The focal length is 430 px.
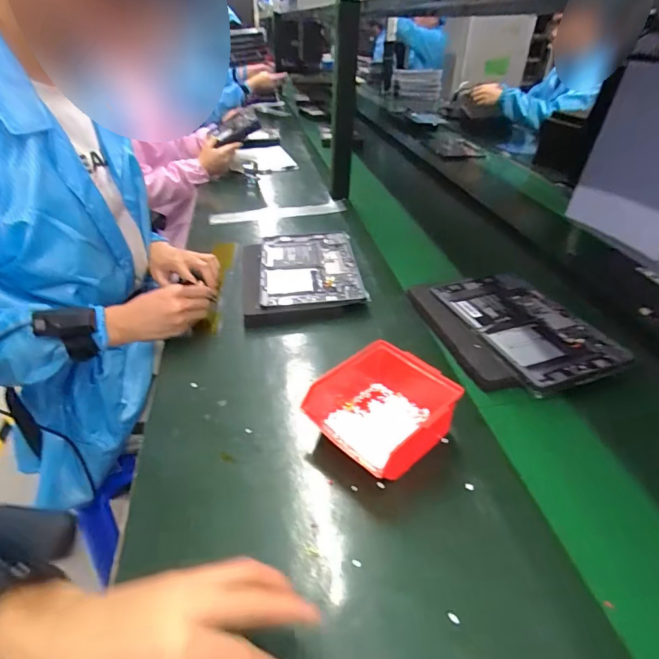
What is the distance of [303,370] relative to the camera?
0.568m

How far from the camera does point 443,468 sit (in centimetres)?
44.8

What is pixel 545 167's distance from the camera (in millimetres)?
1341

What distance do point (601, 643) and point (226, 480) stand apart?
0.343 m

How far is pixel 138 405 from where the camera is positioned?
0.716m

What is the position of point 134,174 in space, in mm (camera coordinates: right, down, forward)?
(-336, -266, 734)

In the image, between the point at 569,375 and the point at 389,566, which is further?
the point at 569,375

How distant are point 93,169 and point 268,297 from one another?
0.316m

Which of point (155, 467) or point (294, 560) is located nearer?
point (294, 560)

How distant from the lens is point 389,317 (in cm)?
66.2

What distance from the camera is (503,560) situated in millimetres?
368

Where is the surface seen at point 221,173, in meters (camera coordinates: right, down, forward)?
(-0.319, -0.458, 1.252)

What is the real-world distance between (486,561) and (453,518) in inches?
1.74

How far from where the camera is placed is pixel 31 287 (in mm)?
601

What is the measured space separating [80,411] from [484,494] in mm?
593

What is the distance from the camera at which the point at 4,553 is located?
0.270 m

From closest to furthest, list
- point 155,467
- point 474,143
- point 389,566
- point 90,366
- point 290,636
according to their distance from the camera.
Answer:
point 290,636, point 389,566, point 155,467, point 90,366, point 474,143

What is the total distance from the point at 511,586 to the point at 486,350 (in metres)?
0.304

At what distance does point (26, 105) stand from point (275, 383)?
0.461 m

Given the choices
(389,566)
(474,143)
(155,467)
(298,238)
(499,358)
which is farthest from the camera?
(474,143)

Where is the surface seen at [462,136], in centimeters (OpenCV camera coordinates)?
(57.7, -83.8, 185.0)

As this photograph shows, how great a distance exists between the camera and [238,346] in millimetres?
627

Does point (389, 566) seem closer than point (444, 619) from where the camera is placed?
No
